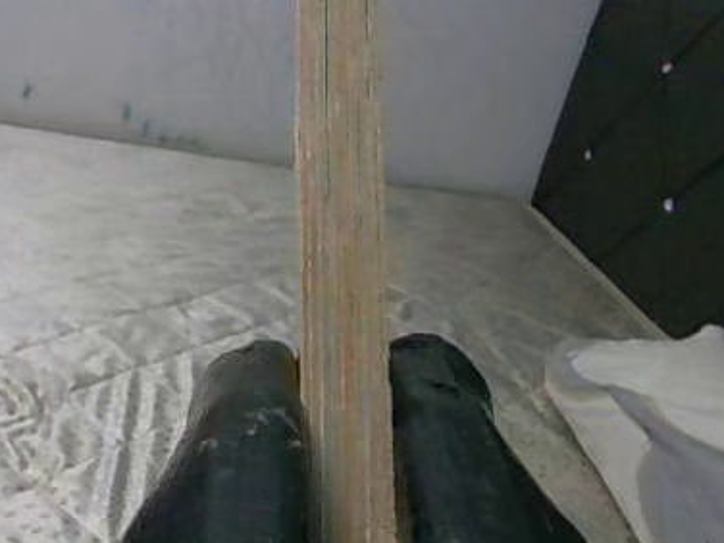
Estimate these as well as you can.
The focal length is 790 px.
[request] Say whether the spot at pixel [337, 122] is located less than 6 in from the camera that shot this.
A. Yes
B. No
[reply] A
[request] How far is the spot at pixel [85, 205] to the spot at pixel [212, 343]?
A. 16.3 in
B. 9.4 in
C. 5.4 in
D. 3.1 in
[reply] A
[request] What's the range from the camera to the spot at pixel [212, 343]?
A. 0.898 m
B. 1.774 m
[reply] A
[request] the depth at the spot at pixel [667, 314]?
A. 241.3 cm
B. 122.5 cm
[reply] B
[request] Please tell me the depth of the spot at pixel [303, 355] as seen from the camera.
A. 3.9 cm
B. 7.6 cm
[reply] B
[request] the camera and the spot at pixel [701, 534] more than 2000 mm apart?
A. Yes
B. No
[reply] B
